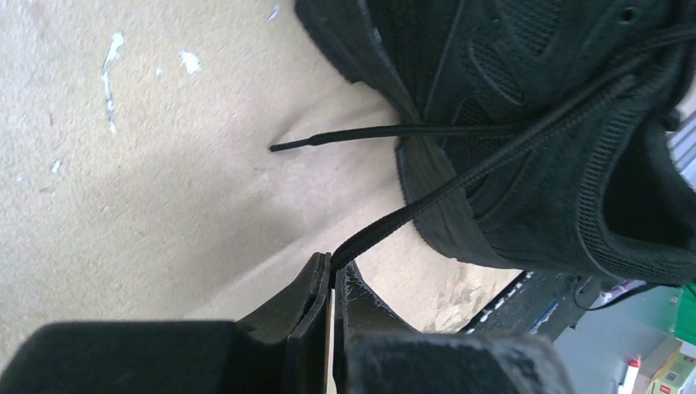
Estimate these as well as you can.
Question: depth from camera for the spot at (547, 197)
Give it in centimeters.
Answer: The spot at (547, 197) sits about 11.6 cm away.

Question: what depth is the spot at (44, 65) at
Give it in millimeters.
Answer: 101 mm or so.

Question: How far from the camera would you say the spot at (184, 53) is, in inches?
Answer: That's 4.7 in.

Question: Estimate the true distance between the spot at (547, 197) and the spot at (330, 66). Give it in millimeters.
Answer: Close to 100 mm.

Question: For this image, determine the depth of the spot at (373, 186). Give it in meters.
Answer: Somewhere near 0.184 m.

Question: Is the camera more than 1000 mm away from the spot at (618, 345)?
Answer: No

